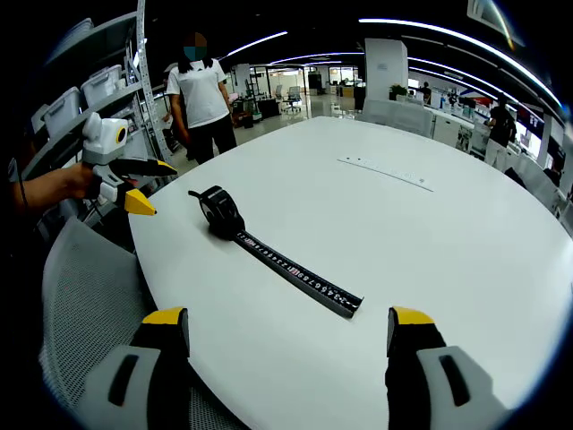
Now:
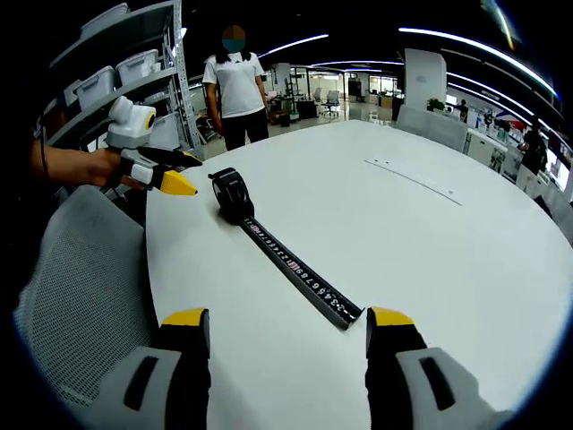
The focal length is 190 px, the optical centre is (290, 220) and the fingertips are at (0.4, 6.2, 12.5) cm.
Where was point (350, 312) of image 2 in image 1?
[352, 302]
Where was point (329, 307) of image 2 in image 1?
[333, 302]
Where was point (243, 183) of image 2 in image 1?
[231, 200]
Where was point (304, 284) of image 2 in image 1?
[308, 286]
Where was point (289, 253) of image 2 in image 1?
[287, 260]
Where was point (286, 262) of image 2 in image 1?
[286, 269]
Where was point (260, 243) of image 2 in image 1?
[257, 254]
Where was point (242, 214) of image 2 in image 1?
[234, 229]
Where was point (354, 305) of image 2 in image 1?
[354, 296]
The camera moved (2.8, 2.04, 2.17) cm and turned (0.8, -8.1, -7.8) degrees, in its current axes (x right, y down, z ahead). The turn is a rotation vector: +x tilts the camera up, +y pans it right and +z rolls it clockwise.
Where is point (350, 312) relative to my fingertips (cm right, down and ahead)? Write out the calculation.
In image 1: (352, 302)
Lens distortion: large, but it has little effect on this depth
With the camera's turn undone = (352, 302) rotated by (-0.8, 8.1, 7.8) degrees = (371, 320)
Parallax in x = 371 - 350 = 21 px
Pixels from centre = 371 - 290 = 81 px
Depth = (focal length * move right - pixels from centre * move ahead) / parallax = (190 * 2.8 - 81 * 2.17) / 21 = (532 - 175.77) / 21 = 356.23 / 21 = 17.0 cm
Right of the camera: about 6.1 cm
Down from the camera: about 9.3 cm
Offset = (right, down, depth) - fingertips = (6.1, 9.3, 17.0) - (0.4, 6.2, 12.5) = (5.7, 3.1, 4.5) cm
Between the fingers? no
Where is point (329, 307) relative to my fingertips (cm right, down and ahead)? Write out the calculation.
In image 1: (333, 302)
Lens distortion: small
With the camera's turn undone = (333, 302) rotated by (-0.8, 8.1, 7.8) degrees = (350, 316)
Parallax in x = 350 - 329 = 21 px
Pixels from centre = 350 - 290 = 60 px
Depth = (focal length * move right - pixels from centre * move ahead) / parallax = (190 * 2.8 - 60 * 2.17) / 21 = (532 - 130.2) / 21 = 401.8 / 21 = 19.1 cm
Right of the camera: about 4.3 cm
Down from the camera: about 9.6 cm
Offset = (right, down, depth) - fingertips = (4.3, 9.6, 19.1) - (0.4, 6.2, 12.5) = (3.9, 3.4, 6.6) cm
Between the fingers? no
